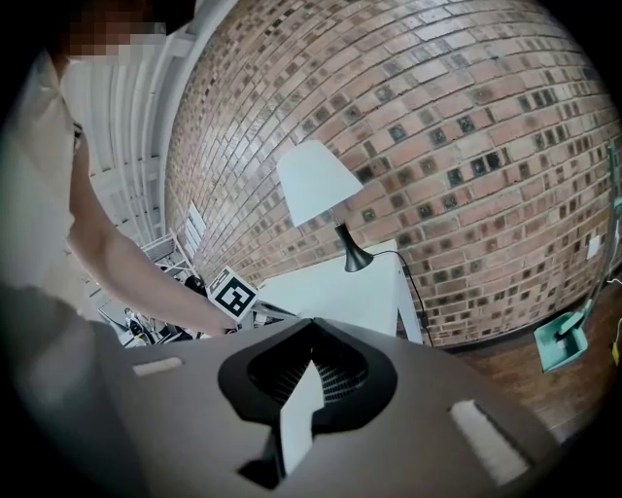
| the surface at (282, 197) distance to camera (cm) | 60 |
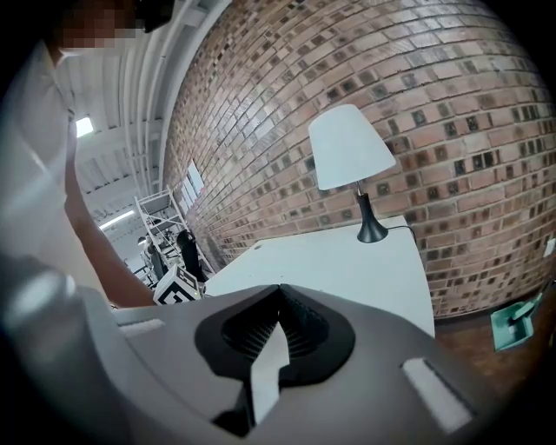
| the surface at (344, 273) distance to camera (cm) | 28 |
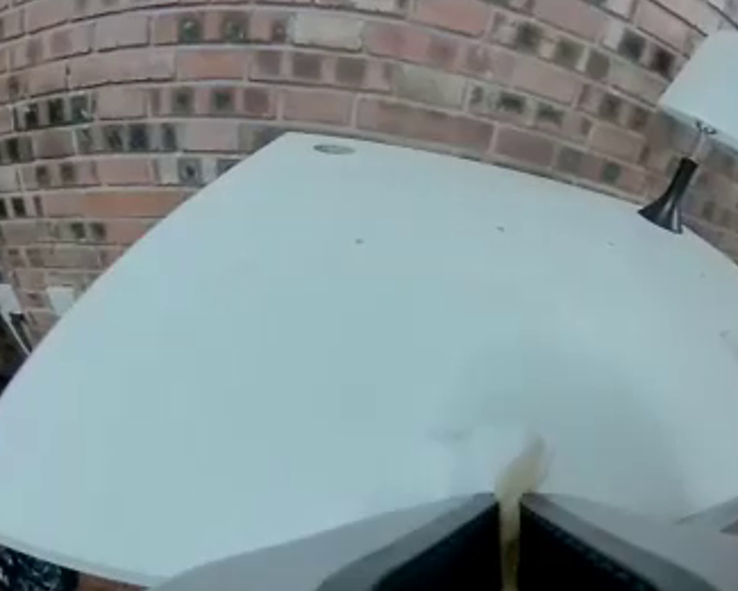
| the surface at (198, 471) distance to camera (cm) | 12 |
